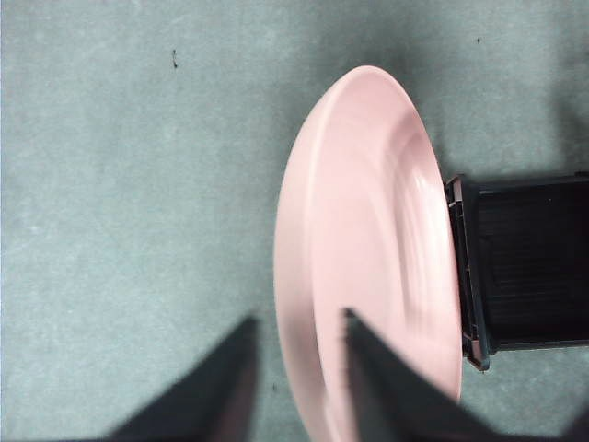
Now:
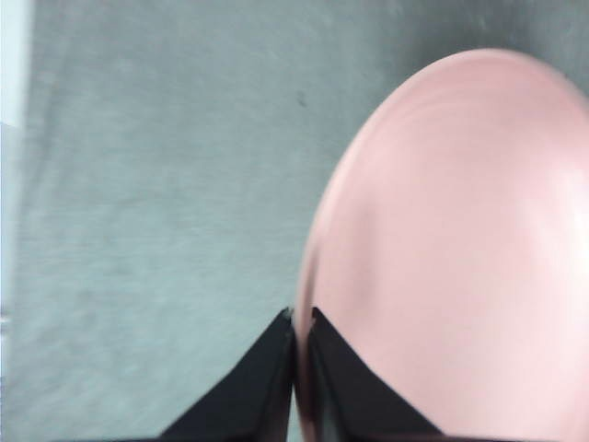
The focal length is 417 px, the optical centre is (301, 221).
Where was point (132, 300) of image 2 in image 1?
out of view
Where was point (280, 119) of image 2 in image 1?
[144, 83]
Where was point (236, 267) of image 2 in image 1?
[90, 274]
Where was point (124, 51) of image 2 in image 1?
out of view
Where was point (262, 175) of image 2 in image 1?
[123, 155]
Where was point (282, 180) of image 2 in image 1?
[150, 161]
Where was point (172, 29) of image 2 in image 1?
out of view
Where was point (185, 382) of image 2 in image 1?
[28, 428]
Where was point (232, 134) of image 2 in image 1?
[82, 103]
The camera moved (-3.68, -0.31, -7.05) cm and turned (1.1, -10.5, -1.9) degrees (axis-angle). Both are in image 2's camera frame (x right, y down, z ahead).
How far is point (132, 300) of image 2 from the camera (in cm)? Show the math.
Match in image 1: out of view, so can't triangulate
Depth ~ 44.2 cm
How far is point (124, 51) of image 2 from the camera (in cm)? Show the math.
Match in image 1: out of view, so can't triangulate
Depth ~ 49.2 cm
